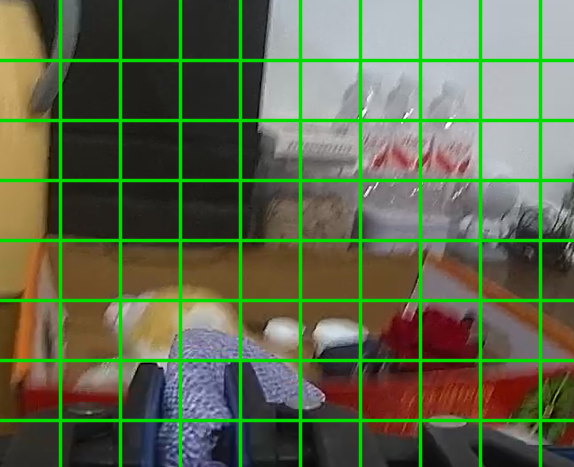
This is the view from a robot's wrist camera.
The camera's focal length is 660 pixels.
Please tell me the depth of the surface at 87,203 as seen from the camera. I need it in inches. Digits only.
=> 26
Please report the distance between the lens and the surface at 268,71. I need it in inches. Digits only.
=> 31
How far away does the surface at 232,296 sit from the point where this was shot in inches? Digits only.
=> 21
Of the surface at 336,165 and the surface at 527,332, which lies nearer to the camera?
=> surface at 527,332
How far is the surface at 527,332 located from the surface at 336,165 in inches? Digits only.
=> 13
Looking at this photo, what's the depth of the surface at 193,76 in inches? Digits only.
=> 26
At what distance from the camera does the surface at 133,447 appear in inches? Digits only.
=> 4
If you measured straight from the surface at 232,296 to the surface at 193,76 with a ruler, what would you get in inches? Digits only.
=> 10
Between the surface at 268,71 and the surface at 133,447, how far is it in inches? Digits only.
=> 29
